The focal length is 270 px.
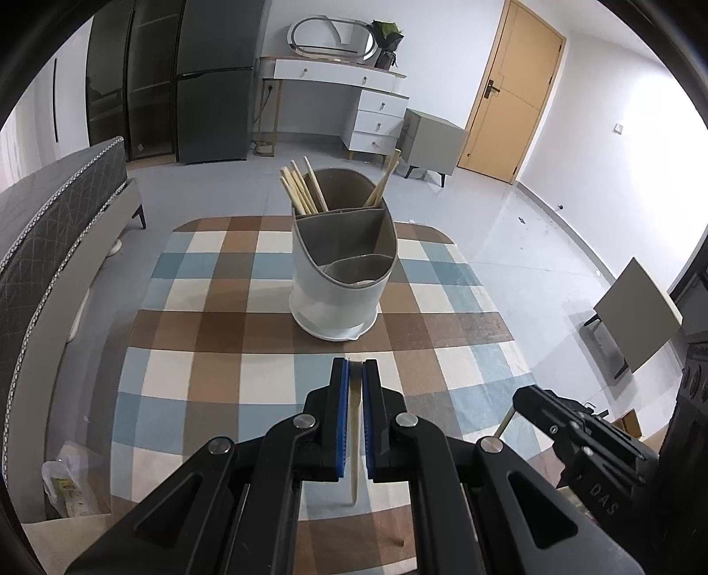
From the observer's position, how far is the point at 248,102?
1.233 meters

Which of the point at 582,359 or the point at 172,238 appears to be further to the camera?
the point at 582,359

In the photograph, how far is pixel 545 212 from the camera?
2301 millimetres

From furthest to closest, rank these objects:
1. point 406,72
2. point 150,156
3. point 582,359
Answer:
point 406,72 → point 150,156 → point 582,359

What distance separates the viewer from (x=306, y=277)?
10.66 inches

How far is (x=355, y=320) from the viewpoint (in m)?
0.313

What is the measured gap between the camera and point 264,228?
18.69 inches

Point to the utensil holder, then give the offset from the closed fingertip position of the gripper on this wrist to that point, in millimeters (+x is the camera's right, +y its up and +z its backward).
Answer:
[338, 274], offset (-14, 62, -141)

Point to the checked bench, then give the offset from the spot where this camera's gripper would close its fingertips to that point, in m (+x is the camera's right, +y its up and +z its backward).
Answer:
[212,345], offset (-0.172, -0.019, -0.170)

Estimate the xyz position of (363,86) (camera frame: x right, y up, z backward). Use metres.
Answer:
(0.065, 1.376, -1.338)

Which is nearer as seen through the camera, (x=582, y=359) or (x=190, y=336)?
(x=190, y=336)

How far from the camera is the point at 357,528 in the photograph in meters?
0.196

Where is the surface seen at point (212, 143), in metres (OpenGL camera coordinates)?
(-0.902, 1.016, -1.358)

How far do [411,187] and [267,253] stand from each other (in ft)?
4.930

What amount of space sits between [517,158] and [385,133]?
1.849m

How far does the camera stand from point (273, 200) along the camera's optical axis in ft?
4.020

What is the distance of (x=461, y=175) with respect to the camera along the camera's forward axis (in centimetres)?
222.4

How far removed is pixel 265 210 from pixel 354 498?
1190mm

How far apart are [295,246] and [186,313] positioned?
7.53 inches
